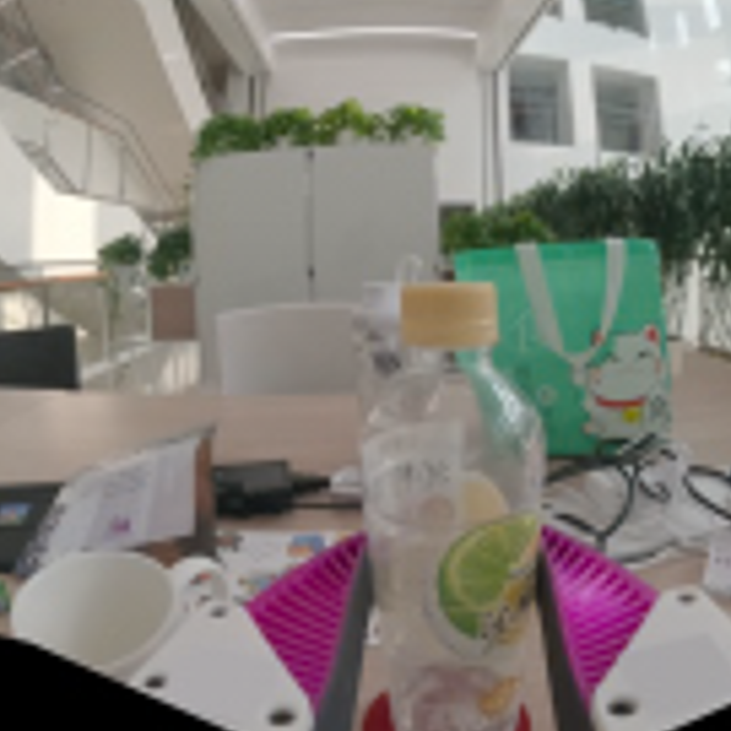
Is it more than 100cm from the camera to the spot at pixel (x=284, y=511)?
No.
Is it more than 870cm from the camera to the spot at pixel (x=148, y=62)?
No.
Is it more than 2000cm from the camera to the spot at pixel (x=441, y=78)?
No.
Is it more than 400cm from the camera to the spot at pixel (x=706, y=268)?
No.
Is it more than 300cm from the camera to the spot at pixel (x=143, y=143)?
Yes.
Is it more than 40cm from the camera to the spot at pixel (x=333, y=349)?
Yes.
